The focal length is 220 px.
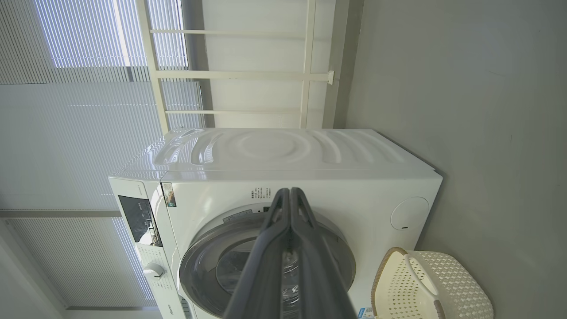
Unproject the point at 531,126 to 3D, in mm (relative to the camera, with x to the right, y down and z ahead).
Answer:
(367, -43, 309)

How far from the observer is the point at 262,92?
1.198 m

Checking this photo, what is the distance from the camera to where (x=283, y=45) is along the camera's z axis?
3.696 feet

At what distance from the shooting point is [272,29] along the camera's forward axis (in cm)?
109.8

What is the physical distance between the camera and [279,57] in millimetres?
1146

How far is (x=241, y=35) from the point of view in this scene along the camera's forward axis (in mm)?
1083

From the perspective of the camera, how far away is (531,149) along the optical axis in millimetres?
309

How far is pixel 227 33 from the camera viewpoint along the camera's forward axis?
3.463ft

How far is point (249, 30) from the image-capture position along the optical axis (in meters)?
1.093

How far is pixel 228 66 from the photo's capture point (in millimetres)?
1138
